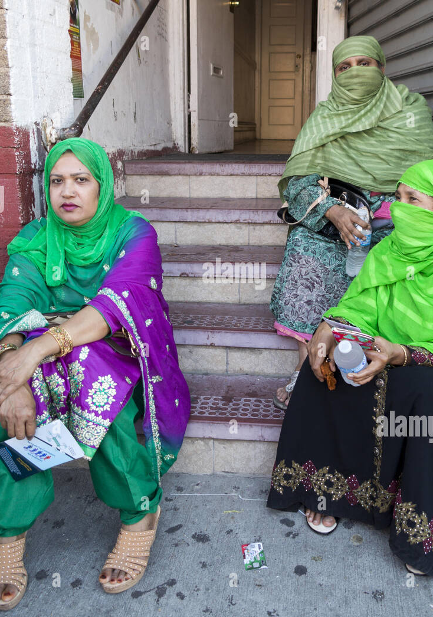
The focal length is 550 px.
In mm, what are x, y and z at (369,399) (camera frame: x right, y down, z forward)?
(499, 294, 1778)

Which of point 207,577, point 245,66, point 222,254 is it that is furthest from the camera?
point 245,66

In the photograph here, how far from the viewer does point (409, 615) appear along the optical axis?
1.57m

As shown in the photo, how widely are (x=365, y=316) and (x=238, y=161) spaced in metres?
2.12

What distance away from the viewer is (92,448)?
1.72 meters

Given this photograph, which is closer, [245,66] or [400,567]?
[400,567]

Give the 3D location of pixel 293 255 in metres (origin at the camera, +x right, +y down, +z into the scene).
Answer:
(0.34, -0.24, 2.44)

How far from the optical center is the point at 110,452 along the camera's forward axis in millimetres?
1770

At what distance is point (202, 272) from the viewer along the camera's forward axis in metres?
2.94

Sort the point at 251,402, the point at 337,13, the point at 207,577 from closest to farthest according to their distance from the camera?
the point at 207,577, the point at 251,402, the point at 337,13

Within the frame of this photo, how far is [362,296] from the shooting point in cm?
199

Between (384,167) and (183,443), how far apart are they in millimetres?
1523

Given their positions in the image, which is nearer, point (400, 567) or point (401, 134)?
point (400, 567)

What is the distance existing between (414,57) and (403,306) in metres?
2.22

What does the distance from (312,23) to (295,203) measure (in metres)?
8.05

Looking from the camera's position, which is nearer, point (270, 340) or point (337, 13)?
point (270, 340)

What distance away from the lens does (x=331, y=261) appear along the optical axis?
2.40 m

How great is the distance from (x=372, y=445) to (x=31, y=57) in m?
2.01

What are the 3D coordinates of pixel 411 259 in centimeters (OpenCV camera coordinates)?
(66, -17, 185)

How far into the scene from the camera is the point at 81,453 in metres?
1.67

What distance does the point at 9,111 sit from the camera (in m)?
2.17

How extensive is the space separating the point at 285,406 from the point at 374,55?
1662 mm

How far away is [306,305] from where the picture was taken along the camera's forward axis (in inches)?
94.4
